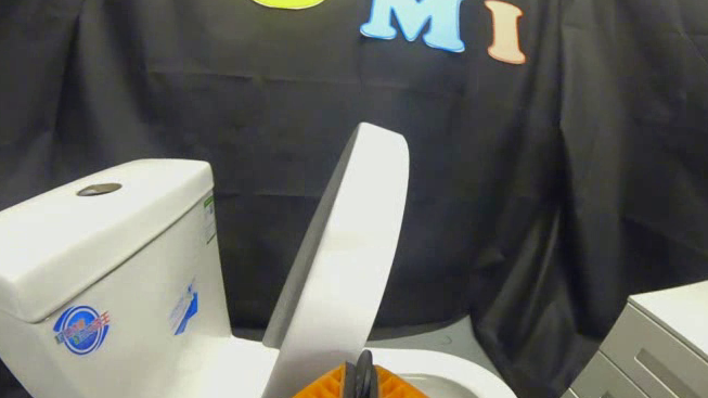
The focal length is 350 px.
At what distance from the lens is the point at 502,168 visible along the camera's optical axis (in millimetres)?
1203

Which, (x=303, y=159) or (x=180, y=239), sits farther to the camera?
(x=303, y=159)

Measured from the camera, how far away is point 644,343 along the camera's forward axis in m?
0.367

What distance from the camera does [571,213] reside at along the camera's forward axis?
1.042 metres

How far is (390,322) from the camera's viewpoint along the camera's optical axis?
128.1cm

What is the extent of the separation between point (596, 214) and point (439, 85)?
2.359ft

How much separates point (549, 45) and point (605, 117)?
0.419 meters

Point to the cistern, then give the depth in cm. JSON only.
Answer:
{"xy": [97, 270], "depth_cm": 21.0}

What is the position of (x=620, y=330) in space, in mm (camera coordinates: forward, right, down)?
(437, 471, 263)

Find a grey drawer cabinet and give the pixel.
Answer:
[660,389]

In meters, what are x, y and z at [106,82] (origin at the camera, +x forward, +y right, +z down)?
(0.775, -0.728, -0.396)

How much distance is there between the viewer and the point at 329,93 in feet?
3.268

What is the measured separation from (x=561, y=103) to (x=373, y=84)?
73.7 cm

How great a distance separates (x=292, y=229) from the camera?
3.583 feet

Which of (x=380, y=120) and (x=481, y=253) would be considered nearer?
(x=380, y=120)

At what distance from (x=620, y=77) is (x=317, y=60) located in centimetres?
102.2

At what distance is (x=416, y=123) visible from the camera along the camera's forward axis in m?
1.085

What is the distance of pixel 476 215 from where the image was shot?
48.46 inches

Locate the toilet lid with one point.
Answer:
[344, 260]
